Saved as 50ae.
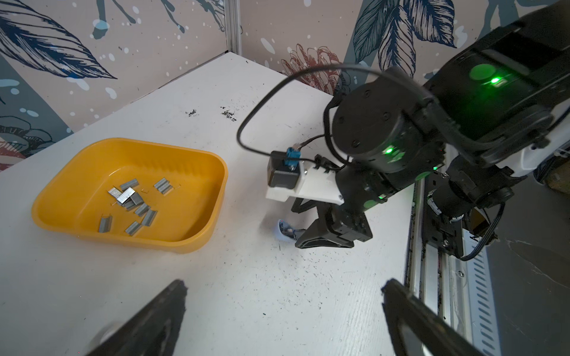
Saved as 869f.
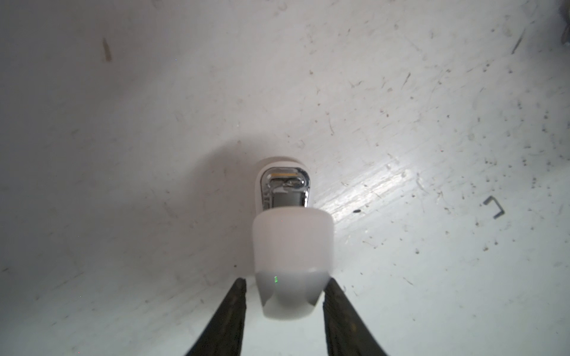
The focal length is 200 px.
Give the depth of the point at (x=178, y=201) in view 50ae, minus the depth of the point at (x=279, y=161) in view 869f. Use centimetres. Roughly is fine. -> 27 cm.
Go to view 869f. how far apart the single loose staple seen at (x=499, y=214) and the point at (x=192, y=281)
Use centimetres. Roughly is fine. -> 17 cm.
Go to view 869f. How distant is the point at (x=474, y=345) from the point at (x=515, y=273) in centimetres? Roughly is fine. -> 5 cm.
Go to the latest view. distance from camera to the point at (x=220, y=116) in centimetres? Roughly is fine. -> 9 cm.
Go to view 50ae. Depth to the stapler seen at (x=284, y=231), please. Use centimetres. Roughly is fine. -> 32 cm.
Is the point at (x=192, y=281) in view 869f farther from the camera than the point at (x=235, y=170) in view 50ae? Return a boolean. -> False
